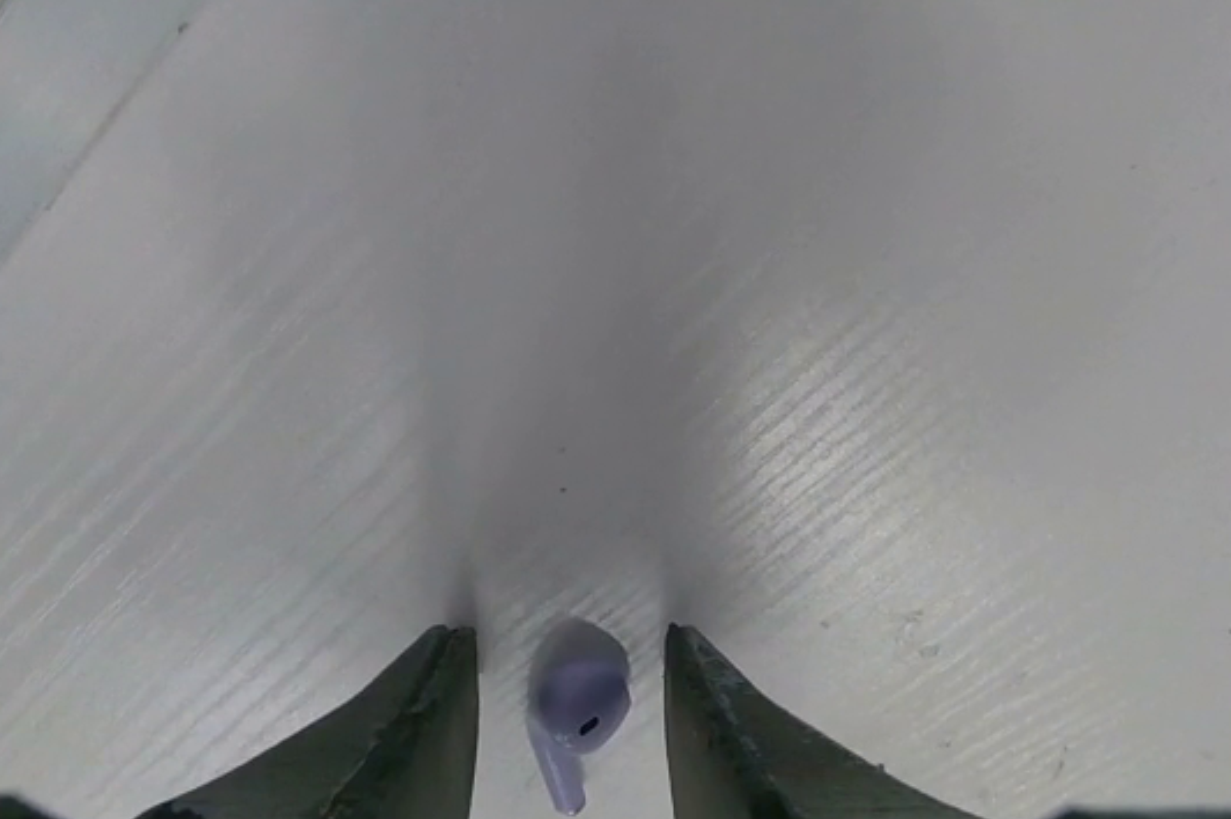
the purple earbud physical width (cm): 1.5
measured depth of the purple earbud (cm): 15.0
